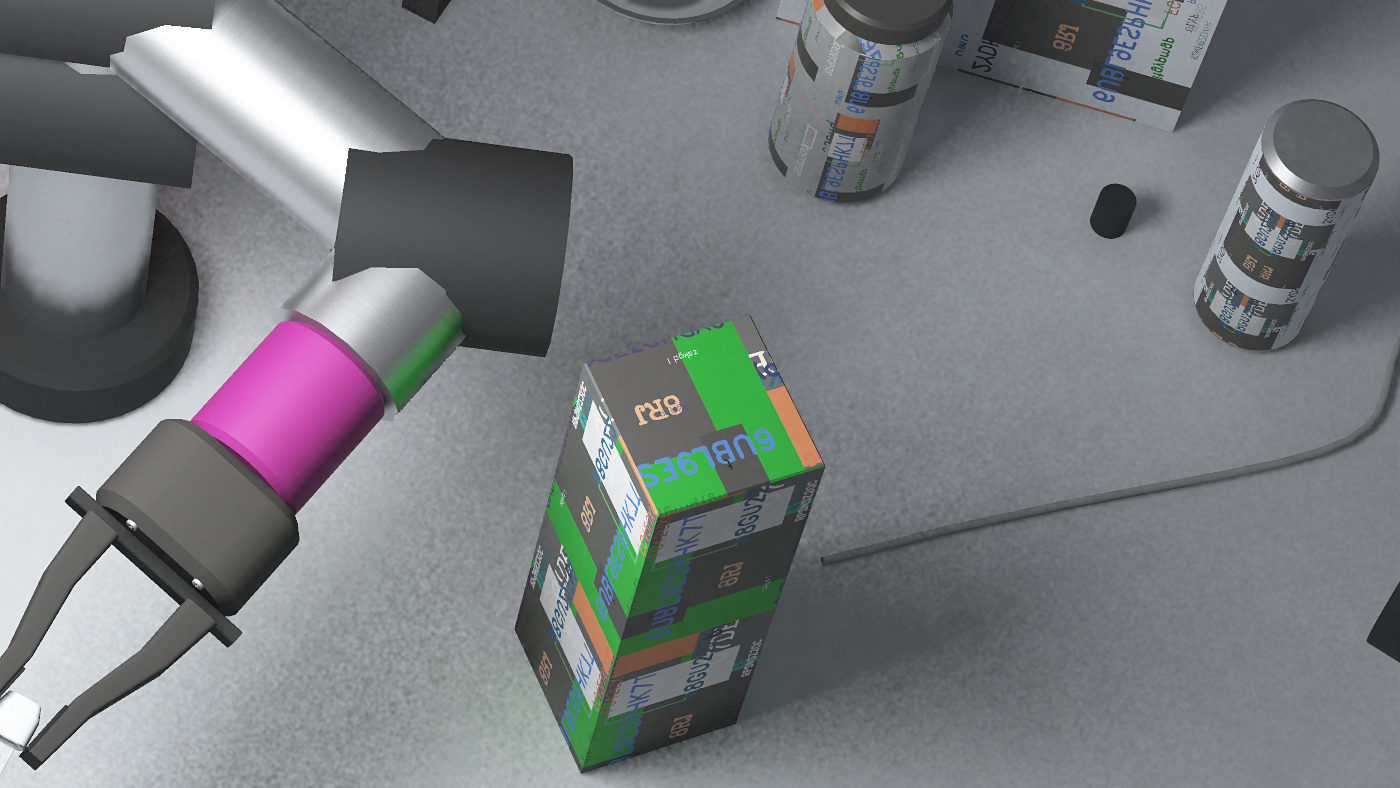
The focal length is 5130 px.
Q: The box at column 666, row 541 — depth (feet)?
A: About 6.6 feet.
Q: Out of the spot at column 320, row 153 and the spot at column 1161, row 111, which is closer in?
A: The spot at column 320, row 153.
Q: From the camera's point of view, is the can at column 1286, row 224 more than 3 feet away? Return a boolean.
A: True
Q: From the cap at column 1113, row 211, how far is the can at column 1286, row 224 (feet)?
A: About 0.4 feet.
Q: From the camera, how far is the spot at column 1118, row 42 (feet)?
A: About 7.7 feet.
